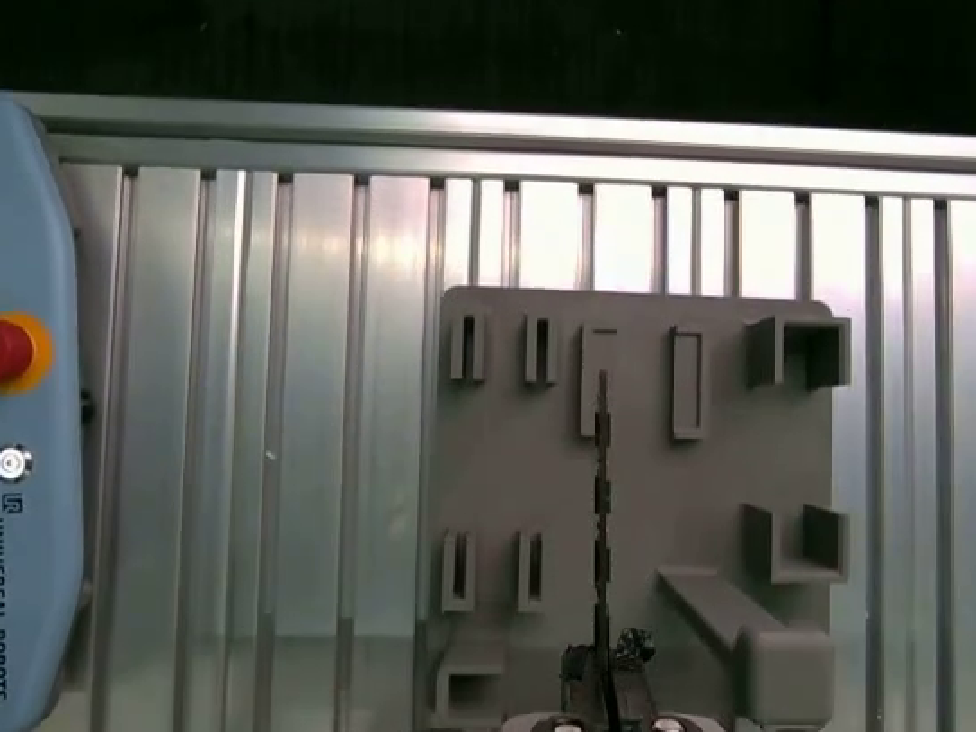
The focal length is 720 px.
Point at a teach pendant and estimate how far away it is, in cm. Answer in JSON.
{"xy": [18, 207], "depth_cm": 32.0}
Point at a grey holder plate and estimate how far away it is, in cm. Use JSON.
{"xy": [523, 459], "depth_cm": 36.5}
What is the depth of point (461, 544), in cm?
35.0
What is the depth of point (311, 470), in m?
0.363
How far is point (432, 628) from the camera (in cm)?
36.0
